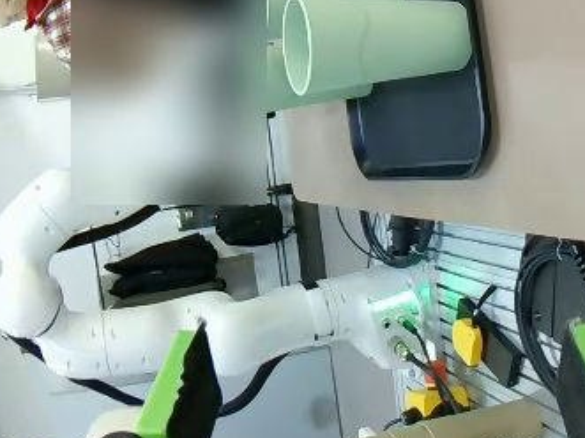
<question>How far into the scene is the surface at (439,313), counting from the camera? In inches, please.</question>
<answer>40 inches</answer>
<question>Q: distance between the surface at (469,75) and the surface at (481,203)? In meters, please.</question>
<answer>0.12 meters</answer>
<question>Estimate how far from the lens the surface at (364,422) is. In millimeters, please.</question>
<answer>4200 millimeters</answer>
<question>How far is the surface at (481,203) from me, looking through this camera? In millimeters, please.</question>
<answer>580 millimeters</answer>
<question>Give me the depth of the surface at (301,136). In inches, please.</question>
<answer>45 inches</answer>
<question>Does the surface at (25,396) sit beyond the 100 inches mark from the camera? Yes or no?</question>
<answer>yes</answer>
